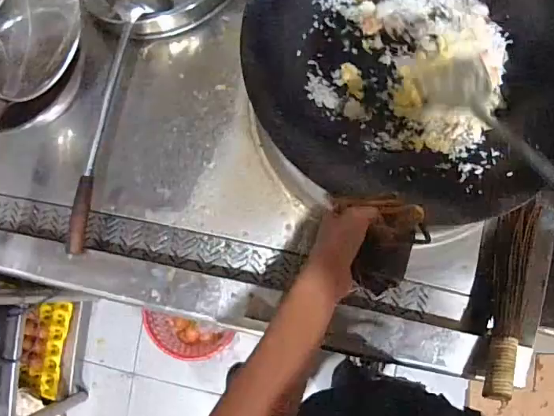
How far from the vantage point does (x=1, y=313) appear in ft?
3.063

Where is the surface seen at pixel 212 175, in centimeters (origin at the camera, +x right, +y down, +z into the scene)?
(-9.7, -5.1, 73.0)

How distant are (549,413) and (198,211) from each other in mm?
1286

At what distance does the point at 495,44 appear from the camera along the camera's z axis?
651mm

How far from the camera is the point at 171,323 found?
4.032 feet

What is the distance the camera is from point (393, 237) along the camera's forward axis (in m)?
0.501

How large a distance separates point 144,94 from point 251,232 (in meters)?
0.288

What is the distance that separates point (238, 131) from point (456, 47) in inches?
13.90

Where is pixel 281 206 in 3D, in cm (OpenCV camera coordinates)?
(0.7, -0.2, 72.2)

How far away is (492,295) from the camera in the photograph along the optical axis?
26.06 inches

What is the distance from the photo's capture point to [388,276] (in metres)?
0.515

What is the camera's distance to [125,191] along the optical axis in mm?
740

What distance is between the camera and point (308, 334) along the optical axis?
1.448 ft

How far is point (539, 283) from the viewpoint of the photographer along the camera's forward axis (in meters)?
0.655

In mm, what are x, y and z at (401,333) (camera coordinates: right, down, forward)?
(175, 174, 648)
